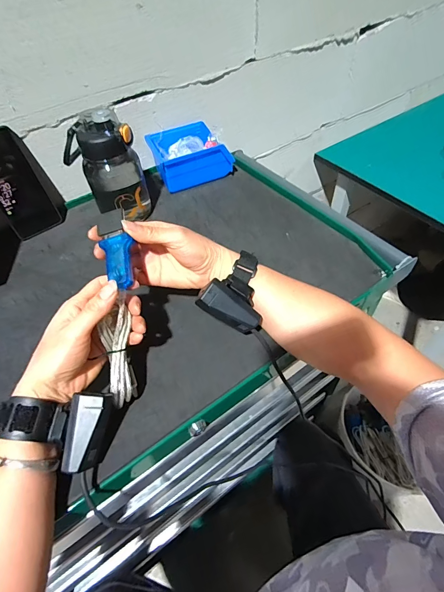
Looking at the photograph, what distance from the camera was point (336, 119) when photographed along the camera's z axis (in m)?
0.905

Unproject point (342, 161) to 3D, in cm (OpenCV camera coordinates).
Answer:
(33.1, -36.7, 90.3)

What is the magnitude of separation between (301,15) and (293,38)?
37mm

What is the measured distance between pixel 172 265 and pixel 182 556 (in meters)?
0.981

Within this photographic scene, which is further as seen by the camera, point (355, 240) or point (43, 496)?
point (355, 240)

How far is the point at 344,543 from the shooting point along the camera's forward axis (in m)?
0.320

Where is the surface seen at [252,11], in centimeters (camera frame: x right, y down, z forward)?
(5.4, -51.1, 59.3)

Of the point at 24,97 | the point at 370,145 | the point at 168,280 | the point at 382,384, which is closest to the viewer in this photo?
the point at 382,384

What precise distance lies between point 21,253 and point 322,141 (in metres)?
0.803

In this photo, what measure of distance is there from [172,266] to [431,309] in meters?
1.659

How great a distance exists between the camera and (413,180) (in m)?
0.849

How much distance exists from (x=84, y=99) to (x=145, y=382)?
0.456m

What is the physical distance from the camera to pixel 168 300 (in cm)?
46.4

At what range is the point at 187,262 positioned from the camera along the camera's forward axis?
14.71 inches

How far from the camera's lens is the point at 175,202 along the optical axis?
0.603 m

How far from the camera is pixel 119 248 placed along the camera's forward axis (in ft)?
1.128

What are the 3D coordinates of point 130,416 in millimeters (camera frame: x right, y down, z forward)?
(-100, 133, 363)

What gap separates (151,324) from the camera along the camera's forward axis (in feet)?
1.433

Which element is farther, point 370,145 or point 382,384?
point 370,145

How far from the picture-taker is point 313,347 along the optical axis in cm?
36.4

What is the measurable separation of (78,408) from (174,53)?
57.7 cm

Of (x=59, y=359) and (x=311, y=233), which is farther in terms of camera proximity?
(x=311, y=233)

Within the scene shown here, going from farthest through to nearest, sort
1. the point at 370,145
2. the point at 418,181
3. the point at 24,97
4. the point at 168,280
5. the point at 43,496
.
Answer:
1. the point at 370,145
2. the point at 418,181
3. the point at 24,97
4. the point at 168,280
5. the point at 43,496
